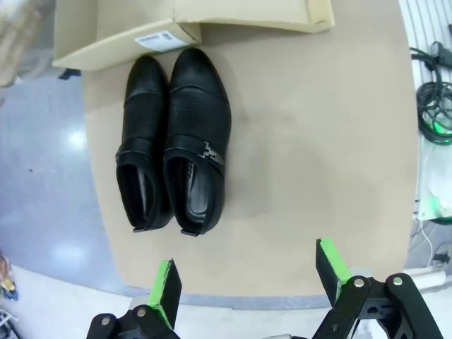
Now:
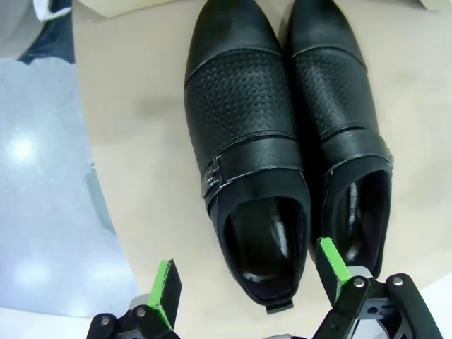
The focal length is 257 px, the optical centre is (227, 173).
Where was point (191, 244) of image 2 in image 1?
hidden
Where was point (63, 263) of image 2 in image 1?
[92, 238]
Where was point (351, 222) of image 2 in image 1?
[195, 194]
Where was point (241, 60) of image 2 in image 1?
[140, 98]
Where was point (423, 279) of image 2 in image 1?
hidden
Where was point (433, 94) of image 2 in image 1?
[315, 111]
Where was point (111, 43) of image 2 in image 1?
[99, 83]
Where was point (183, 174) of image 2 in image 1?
hidden
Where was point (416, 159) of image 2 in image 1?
[293, 165]
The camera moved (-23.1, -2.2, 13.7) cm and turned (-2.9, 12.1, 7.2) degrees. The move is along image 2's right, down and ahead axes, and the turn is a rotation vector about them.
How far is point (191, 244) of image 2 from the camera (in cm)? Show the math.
Same point in image 1: hidden, so can't triangulate
Depth by eye: about 28.6 cm
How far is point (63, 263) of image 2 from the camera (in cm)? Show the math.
Same point in image 1: (92, 238)
Lens distortion: too large to triangulate
Depth by eye: about 131.5 cm
